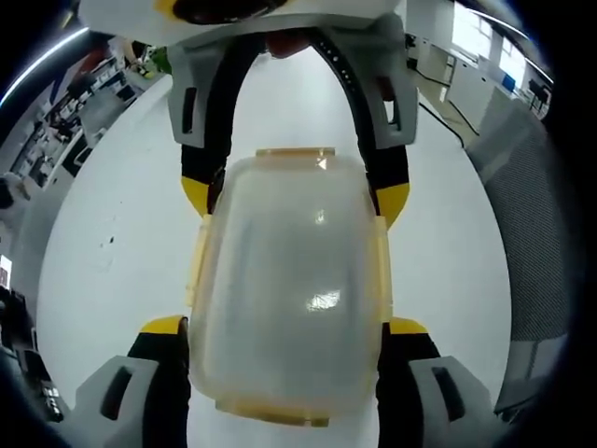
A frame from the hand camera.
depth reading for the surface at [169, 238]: 0.212 m
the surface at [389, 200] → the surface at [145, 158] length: 0.441 m
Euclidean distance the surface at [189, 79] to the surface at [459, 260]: 0.273 m
